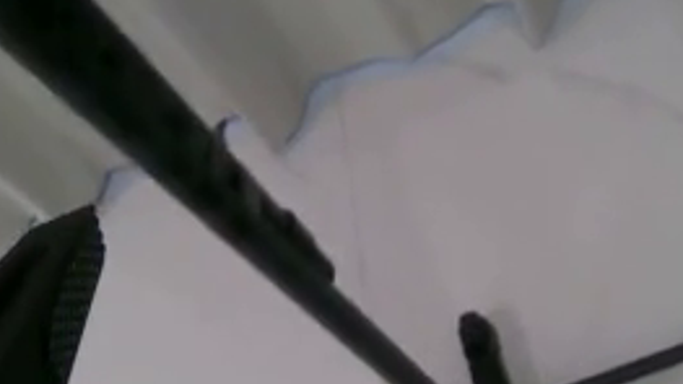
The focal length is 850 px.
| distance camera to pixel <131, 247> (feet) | 4 |
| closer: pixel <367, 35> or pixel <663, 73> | pixel <663, 73> |
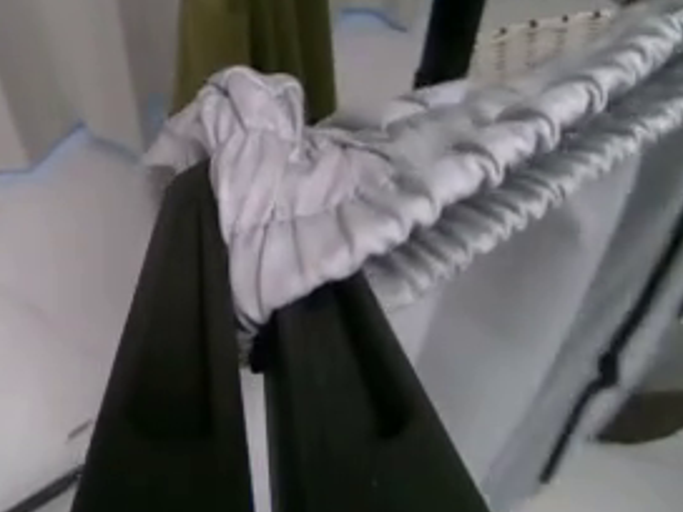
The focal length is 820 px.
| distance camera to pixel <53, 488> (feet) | 3 |
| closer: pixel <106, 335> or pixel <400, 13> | pixel <106, 335> |
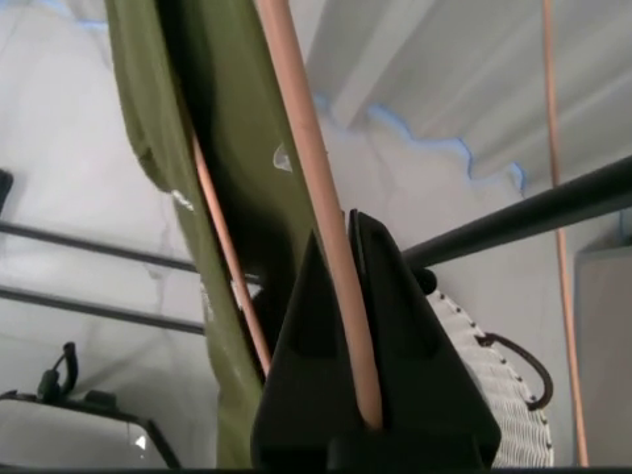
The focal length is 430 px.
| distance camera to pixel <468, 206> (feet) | 4 |
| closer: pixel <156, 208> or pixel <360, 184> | pixel <156, 208> |
